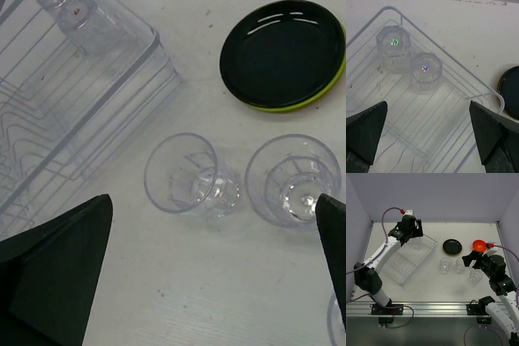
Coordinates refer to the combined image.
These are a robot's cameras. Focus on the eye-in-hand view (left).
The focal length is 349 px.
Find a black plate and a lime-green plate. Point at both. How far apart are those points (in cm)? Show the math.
Black plate: at (282, 51), depth: about 42.2 cm
Lime-green plate: at (338, 67), depth: about 37.8 cm
Difference in the image plane: about 6.0 cm
Depth difference = 42.2 - 37.8 = 4.4 cm
Straight-line distance = sqrt(difference in the image plane^2 + depth difference^2) = sqrt(6.0^2 + 4.4^2) = 7.4 cm
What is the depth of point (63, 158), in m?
0.537
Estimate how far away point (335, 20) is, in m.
0.395
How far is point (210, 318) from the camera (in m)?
0.372
